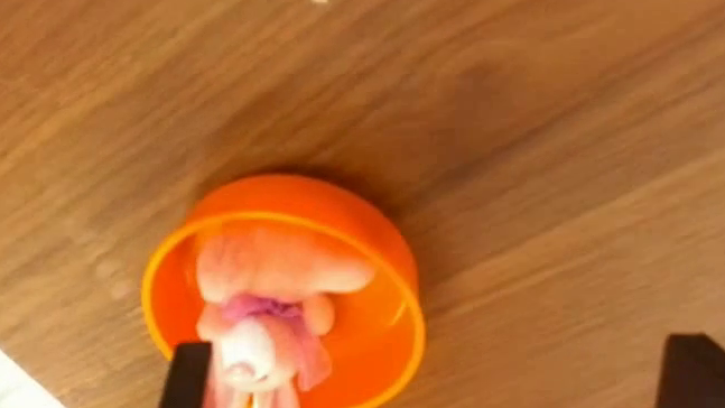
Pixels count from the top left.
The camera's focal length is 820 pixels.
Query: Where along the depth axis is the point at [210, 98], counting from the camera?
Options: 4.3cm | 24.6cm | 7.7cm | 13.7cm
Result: 24.6cm
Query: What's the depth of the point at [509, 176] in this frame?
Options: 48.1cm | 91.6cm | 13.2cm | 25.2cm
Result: 25.2cm
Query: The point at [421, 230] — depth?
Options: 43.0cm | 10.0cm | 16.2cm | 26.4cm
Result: 26.4cm
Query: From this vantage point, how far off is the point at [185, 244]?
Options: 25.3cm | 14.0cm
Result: 25.3cm
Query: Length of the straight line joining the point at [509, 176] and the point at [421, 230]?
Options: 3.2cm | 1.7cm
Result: 3.2cm
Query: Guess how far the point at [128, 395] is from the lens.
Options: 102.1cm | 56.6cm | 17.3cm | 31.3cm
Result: 31.3cm
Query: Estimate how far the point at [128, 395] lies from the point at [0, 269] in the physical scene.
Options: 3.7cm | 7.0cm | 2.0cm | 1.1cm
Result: 7.0cm
